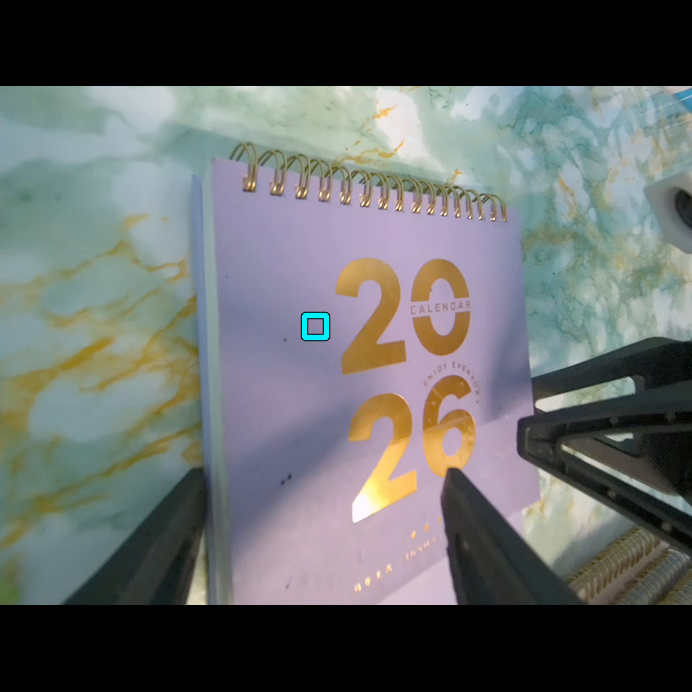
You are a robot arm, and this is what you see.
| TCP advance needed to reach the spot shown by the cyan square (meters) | 0.03 |
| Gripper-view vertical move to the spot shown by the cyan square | up |
